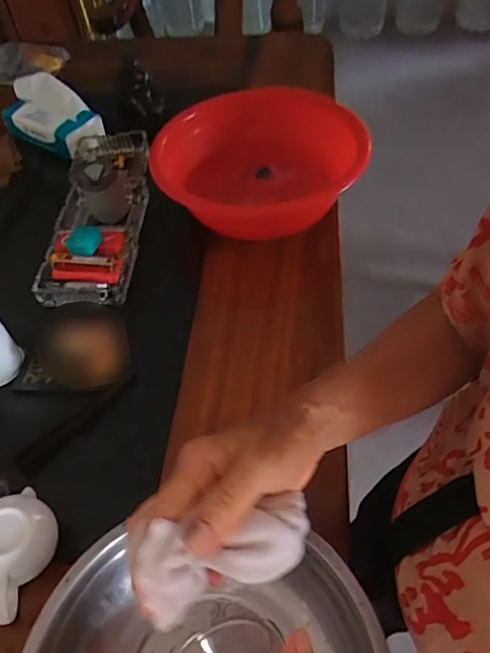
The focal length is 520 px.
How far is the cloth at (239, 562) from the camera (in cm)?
26.7
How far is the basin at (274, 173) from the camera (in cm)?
76.8
